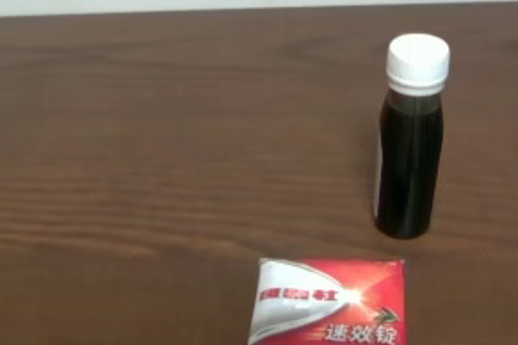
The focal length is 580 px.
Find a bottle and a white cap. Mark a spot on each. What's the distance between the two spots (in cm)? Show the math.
Bottle: at (410, 114), depth ≈ 28.8 cm
White cap: at (417, 52), depth ≈ 27.4 cm
Difference in the image plane ≈ 2.9 cm
Depth difference = 28.8 − 27.4 = 1.4 cm
Distance = √(difference in the image plane² + depth difference²) = √(2.9² + 1.4²) = 3.2 cm
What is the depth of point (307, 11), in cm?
58.7
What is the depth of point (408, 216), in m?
0.322
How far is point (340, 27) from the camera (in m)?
0.552
